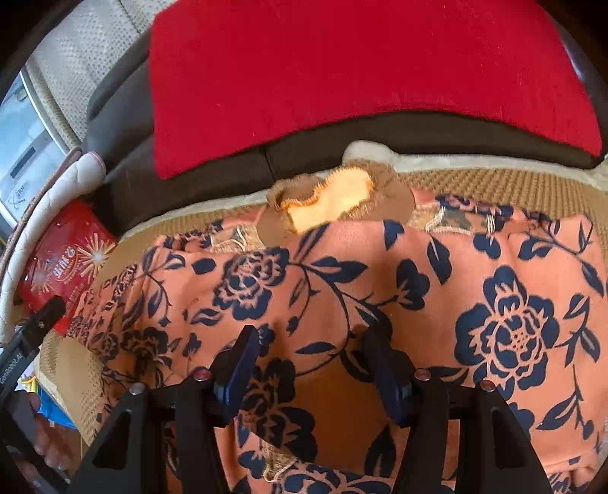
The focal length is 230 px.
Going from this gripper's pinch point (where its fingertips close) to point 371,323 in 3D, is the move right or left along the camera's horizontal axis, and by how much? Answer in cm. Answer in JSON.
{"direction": "right", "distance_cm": 3.0}

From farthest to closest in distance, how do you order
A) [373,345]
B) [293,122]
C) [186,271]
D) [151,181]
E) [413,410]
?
[151,181]
[293,122]
[186,271]
[373,345]
[413,410]

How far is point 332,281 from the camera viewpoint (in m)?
0.132

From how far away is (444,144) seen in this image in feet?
0.836

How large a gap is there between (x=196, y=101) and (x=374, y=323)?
17.96 inches

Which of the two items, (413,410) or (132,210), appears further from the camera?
(132,210)

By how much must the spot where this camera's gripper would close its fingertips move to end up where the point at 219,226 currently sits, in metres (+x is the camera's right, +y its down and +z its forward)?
(-0.106, -0.084, 0.132)

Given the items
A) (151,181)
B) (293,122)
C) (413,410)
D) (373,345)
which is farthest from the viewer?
(151,181)

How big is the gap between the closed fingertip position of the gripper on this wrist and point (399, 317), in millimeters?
50

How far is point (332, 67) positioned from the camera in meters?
0.249

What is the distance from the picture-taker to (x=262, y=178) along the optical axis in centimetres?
36.7

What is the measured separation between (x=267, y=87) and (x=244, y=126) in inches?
2.98

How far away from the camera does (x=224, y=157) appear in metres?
0.356

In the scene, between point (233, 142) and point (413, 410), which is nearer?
point (413, 410)

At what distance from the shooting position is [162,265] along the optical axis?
217mm

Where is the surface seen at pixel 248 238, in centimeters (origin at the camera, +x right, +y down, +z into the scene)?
(-6.1, -2.9, 23.3)

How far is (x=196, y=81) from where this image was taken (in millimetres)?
297

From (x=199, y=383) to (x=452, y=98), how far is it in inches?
15.70

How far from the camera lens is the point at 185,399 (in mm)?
58

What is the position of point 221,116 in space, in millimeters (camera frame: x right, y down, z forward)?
(-147, -257, 320)

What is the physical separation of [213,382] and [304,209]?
179 mm

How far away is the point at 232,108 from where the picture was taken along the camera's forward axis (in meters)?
0.312

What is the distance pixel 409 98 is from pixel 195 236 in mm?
346

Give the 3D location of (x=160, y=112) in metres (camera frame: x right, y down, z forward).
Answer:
(-0.307, -0.322, 0.335)

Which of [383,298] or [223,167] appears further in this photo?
[223,167]

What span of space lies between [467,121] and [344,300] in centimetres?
32.3

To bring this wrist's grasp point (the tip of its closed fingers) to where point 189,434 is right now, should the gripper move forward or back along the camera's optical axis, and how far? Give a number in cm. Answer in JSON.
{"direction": "back", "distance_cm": 8.4}
